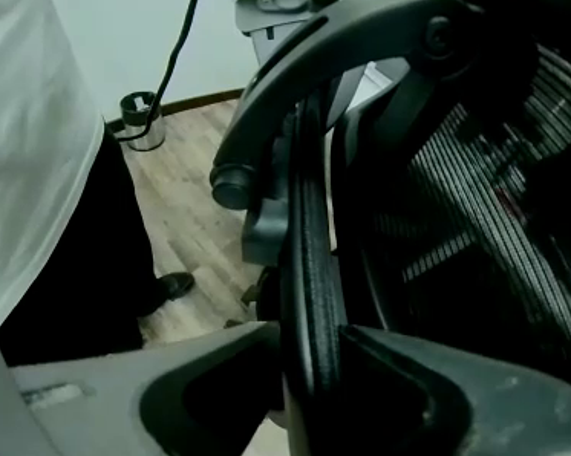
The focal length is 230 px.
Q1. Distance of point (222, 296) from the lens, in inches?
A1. 44.2 inches.

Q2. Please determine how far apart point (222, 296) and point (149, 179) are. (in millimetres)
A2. 867 millimetres.

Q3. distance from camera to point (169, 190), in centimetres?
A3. 133.9 centimetres.

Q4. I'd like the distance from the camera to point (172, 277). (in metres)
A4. 1.028 metres.

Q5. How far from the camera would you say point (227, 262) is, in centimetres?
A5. 120.4 centimetres.

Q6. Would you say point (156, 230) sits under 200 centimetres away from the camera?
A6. Yes.

